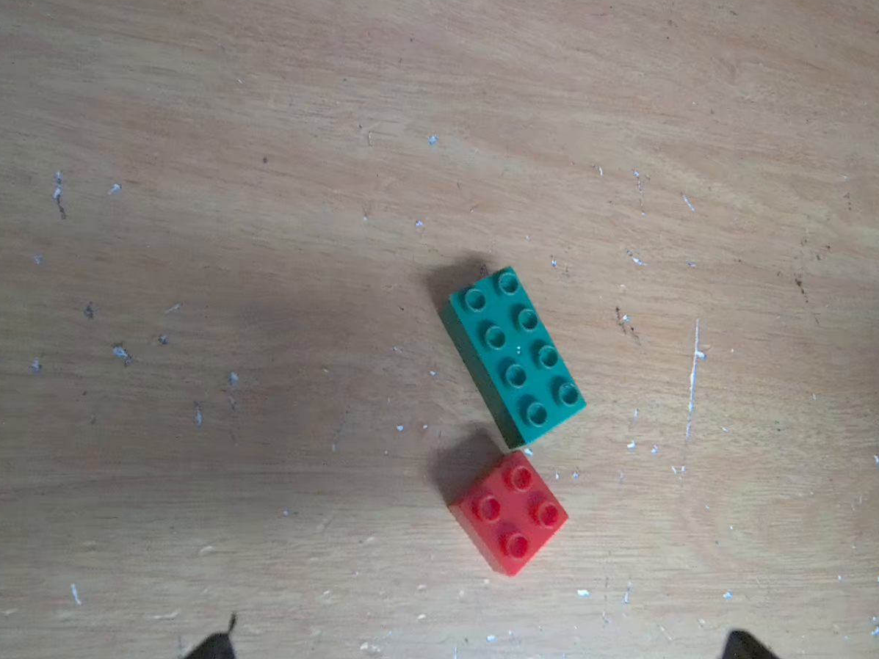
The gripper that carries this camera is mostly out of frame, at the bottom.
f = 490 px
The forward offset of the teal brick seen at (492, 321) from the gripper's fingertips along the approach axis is 12.8 centimeters.
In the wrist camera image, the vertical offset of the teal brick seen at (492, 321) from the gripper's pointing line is 1.5 centimeters up.
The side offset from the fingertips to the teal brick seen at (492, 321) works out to 1.2 centimeters to the right.
